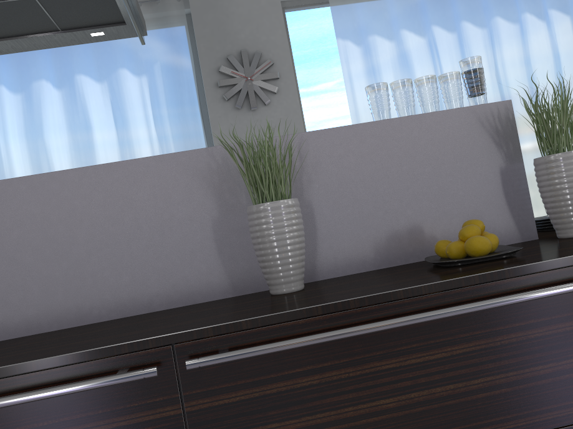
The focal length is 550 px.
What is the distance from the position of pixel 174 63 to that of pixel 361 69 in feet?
5.17

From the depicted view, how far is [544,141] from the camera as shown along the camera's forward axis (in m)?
1.62

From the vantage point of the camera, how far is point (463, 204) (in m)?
1.71

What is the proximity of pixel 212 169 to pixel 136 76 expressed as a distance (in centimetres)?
320

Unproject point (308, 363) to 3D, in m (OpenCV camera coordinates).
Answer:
(0.05, 0.31, 1.16)

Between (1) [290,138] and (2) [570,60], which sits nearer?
(1) [290,138]

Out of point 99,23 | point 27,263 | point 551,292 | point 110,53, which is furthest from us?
point 110,53

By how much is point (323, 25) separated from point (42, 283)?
399 cm

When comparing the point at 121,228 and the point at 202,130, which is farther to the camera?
the point at 202,130

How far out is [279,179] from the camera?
147cm

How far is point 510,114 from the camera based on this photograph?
1.74 meters

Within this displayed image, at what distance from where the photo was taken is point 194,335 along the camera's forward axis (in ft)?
3.73

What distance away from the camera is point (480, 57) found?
5.77 ft

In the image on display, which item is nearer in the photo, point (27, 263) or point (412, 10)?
point (27, 263)

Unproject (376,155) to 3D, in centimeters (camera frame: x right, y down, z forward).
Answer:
(27, -18, 168)

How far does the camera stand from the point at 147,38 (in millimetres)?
4561

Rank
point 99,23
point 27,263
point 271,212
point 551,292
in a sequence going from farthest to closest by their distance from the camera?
1. point 99,23
2. point 27,263
3. point 271,212
4. point 551,292

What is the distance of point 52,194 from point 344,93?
12.1 feet

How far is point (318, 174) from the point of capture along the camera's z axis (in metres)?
1.66

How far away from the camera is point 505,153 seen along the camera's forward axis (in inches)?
68.1

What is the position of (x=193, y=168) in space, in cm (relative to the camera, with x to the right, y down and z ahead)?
(-27, -14, 162)

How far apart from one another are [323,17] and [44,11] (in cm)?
319

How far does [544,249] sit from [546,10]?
4349mm
